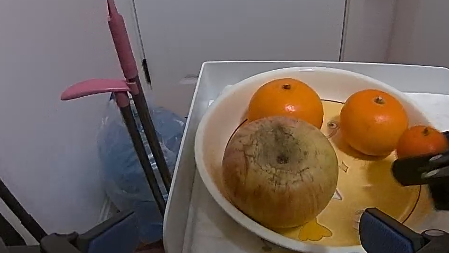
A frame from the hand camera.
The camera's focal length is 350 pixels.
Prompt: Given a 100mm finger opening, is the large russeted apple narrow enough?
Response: Yes

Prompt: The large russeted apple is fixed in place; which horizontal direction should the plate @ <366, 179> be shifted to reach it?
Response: Left

